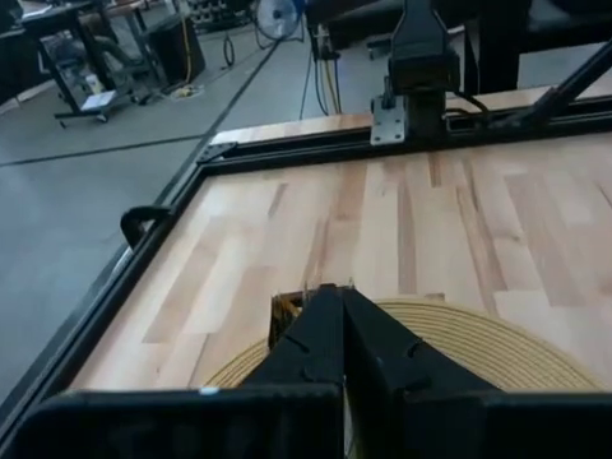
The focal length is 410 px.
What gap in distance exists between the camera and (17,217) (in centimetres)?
273.7

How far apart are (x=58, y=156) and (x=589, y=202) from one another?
153.73 inches

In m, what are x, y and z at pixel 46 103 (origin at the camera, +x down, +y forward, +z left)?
(-1.458, 4.775, 3.015)

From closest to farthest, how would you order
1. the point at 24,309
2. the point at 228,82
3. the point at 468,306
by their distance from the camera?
the point at 468,306
the point at 24,309
the point at 228,82

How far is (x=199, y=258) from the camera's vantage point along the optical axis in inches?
20.52

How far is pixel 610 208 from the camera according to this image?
0.428 metres

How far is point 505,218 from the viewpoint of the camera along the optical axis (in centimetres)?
45.2

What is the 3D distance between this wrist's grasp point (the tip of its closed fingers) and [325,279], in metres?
0.333

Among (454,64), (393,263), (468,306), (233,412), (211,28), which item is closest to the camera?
(233,412)

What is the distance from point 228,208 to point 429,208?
27.8 centimetres

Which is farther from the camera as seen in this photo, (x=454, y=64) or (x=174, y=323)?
(x=454, y=64)

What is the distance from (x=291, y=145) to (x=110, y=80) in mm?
4118

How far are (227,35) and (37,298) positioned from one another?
4.219 metres

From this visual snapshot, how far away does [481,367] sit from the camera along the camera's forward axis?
323 mm

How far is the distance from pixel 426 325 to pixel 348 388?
0.964ft

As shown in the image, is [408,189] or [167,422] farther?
[408,189]

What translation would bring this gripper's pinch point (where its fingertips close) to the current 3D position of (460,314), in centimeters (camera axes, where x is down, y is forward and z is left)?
(5.5, 25.6, -12.7)

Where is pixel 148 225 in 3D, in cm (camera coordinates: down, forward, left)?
(-0.6, 59.3, 22.6)

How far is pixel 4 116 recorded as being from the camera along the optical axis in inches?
188.19

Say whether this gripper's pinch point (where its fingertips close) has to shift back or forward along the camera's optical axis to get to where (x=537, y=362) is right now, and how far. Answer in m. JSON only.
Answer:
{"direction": "forward", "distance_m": 0.207}

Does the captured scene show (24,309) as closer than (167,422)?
No

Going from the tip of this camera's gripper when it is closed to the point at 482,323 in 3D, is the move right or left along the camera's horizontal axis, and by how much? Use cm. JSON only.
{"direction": "right", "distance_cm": 14.2}

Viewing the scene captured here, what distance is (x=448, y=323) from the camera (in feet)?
1.186

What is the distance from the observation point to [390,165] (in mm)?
591

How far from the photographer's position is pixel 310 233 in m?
0.509

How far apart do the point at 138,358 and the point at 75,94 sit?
4534 millimetres

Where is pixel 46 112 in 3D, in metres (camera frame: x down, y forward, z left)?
(-1.286, 4.533, 2.863)
